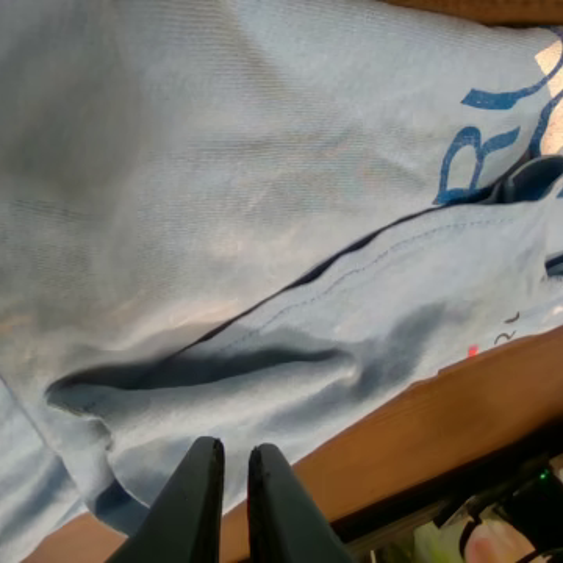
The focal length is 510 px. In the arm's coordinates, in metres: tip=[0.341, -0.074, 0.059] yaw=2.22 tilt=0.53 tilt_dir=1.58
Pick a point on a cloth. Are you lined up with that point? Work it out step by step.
Cloth: at (172, 182)
Going straight down, the gripper lands at: (132, 249)
Error right in the picture ≈ 0.013 m
Error up in the picture ≈ 0.018 m
Picture right, in the arm's axes = (cos(yaw), sin(yaw)) = (cos(2.22), sin(2.22)) = (-0.605, 0.797)
Picture up, in the arm's axes = (-sin(yaw), cos(yaw)) = (-0.797, -0.605)
Move = error right * picture right + error up * picture up = 0.013 * (-0.605, 0.797) + 0.018 * (-0.797, -0.605) = (-0.022, -0.001) m
Goal = tip + move = (0.341, -0.074) + (-0.022, -0.001) = (0.319, -0.075) m
Length of the move = sqrt((-0.022)^2 + (-0.001)^2) = 0.022 m
Lined up (within 0.02 m)? 0.022 >= 0.02, so no
